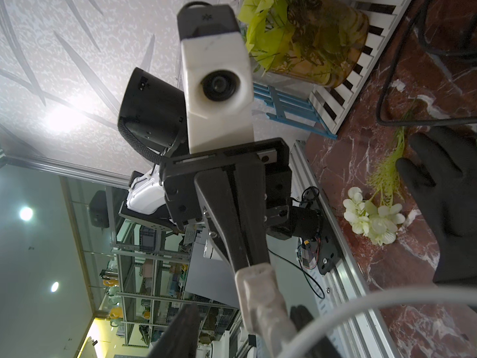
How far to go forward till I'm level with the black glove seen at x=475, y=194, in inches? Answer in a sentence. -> Along the gripper's pointing direction, the black glove seen at x=475, y=194 lies ahead of the fingertips by 5.2 inches.
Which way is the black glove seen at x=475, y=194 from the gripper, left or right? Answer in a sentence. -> To grasp the black glove seen at x=475, y=194, the jaws have to slide right.
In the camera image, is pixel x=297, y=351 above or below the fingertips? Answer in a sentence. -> Pixel x=297, y=351 appears below the fingertips in the camera image.
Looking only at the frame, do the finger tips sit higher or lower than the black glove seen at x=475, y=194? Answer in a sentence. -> The finger tips are lower in the frame.
